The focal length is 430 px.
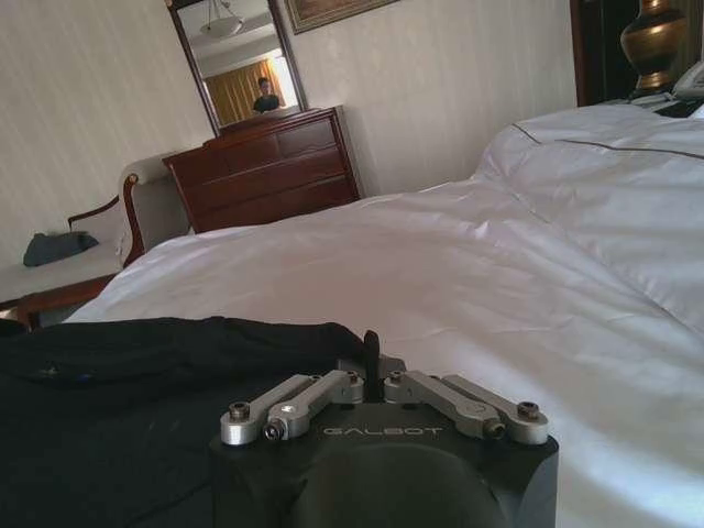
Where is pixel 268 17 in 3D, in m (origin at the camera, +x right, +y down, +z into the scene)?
(-0.510, -1.632, 2.780)

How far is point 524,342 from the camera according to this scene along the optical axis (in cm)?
45.3

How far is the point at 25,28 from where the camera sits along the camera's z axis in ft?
9.653

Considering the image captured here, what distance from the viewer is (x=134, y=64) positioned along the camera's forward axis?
2.985 m

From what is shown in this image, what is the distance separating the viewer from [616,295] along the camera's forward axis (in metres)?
0.499

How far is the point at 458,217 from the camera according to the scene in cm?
90.9

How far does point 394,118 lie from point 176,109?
1558 mm

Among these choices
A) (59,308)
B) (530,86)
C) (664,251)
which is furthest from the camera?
(530,86)

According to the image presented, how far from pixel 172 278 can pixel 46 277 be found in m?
2.381

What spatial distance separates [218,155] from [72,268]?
49.02 inches

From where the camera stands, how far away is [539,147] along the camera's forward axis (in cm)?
90.0

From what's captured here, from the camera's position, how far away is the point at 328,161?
268.2cm

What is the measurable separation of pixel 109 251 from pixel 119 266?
402 millimetres

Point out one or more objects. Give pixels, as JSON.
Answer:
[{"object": "shirt", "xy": [144, 375]}]

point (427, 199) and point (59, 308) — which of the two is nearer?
point (427, 199)

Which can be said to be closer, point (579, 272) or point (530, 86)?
point (579, 272)

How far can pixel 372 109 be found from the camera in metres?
2.994

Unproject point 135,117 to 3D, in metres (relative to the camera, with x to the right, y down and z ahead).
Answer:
(-1.542, -1.101, 3.122)
